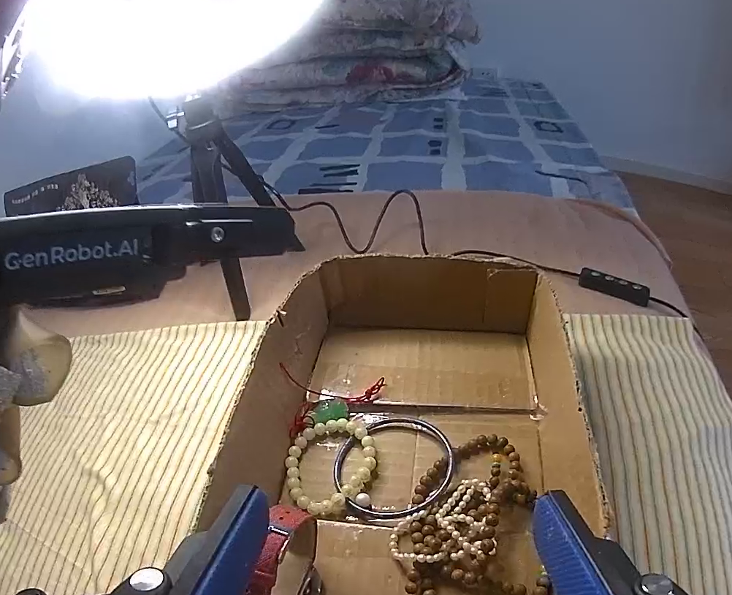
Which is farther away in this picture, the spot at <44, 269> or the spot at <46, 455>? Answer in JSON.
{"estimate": "spot at <46, 455>"}
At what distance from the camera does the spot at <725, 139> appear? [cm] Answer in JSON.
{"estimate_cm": 126.1}
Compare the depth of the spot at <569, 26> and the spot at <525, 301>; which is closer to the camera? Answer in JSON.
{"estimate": "spot at <525, 301>"}
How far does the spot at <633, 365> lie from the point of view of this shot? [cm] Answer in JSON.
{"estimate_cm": 29.3}
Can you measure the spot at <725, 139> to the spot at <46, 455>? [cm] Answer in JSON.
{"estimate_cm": 206.7}
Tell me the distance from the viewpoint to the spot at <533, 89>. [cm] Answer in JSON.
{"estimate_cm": 120.9}
